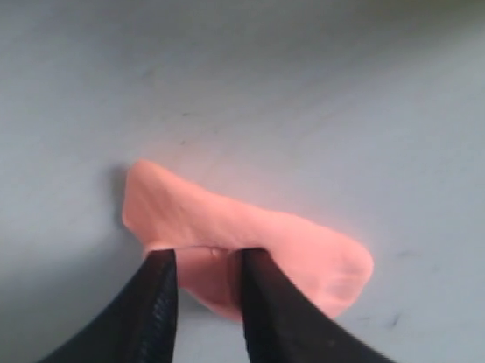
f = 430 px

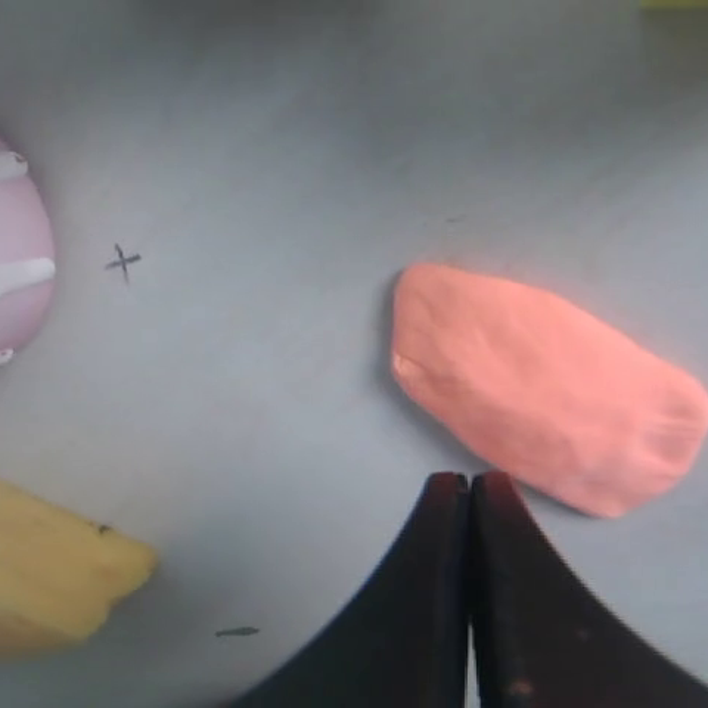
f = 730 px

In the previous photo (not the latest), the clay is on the left.
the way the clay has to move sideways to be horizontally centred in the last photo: left.
